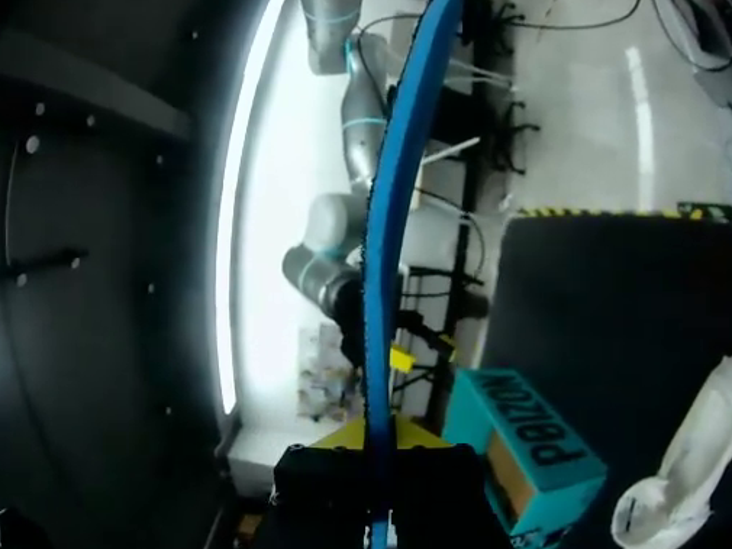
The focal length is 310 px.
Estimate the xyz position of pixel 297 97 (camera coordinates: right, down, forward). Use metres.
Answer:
(-0.726, -1.855, 2.764)

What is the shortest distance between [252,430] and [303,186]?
3.090m

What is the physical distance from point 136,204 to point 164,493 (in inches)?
116.52

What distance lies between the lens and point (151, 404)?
98.59 inches

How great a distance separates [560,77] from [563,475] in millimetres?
2270

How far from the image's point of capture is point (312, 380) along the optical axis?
3319 millimetres

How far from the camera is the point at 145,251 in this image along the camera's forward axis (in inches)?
97.63

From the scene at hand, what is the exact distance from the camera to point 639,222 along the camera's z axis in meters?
0.328

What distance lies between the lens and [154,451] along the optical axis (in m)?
2.385

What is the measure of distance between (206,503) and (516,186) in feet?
15.825

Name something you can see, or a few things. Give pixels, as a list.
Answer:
- insole (384, 265)

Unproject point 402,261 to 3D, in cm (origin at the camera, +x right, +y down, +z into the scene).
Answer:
(36.7, -13.4, 310.2)

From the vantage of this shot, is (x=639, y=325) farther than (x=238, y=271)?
No

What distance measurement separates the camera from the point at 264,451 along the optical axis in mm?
3148

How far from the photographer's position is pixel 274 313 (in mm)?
3184

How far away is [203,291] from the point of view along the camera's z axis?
276.4 centimetres

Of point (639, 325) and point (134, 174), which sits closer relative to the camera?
point (639, 325)

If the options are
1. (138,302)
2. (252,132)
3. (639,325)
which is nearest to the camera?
(639,325)
